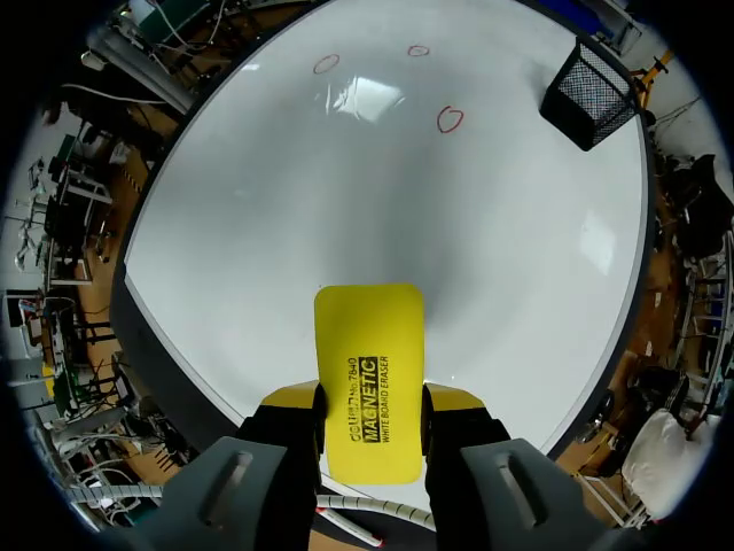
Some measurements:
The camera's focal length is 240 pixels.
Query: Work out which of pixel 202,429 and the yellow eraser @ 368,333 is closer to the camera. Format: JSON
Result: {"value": "yellow eraser @ 368,333"}
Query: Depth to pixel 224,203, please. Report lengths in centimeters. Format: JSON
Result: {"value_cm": 19.6}
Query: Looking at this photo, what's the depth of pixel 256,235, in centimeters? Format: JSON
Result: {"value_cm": 19.1}
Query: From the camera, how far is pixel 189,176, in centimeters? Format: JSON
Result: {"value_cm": 20.5}
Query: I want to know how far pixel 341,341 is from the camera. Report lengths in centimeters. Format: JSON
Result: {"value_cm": 9.5}
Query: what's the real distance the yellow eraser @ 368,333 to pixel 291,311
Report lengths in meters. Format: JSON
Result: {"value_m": 0.110}
